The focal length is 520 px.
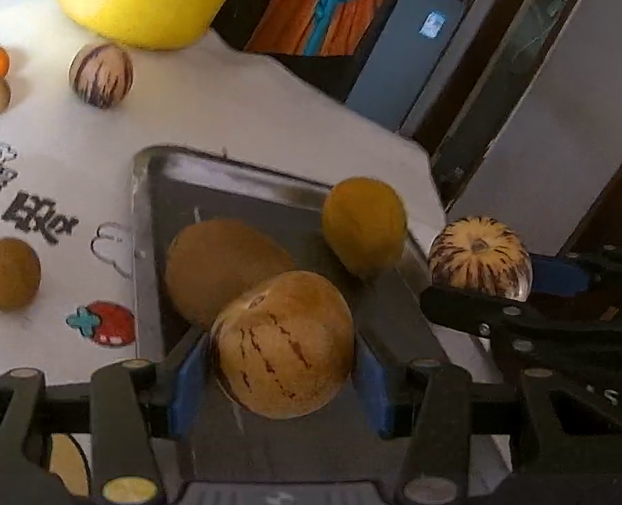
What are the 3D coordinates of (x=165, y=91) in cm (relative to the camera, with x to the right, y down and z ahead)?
(-12.2, -13.6, 40.7)

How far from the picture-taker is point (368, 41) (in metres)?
1.432

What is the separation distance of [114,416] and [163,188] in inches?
9.16

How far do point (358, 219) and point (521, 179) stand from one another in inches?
50.70

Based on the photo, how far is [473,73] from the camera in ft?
7.409

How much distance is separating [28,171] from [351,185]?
0.630 ft

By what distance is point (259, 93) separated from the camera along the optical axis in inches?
19.82

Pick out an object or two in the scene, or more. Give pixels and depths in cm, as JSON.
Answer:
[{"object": "metal tray", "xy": [165, 181], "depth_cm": 30.2}, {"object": "loose brown fruit", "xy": [9, 274], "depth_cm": 17.2}, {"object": "tan pepino melon", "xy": [284, 344], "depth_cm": 13.5}]

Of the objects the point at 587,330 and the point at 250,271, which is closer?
the point at 587,330

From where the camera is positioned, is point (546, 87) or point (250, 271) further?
point (546, 87)

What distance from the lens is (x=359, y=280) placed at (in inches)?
12.45

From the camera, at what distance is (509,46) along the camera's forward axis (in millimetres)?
2142

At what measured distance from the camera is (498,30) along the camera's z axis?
213.4cm

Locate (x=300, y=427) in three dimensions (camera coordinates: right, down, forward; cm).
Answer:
(-0.4, 7.4, 20.9)

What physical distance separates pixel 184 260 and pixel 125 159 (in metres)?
0.131

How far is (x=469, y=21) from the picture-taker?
2.207 meters

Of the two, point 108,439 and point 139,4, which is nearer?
point 108,439

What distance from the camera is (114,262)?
0.234 meters
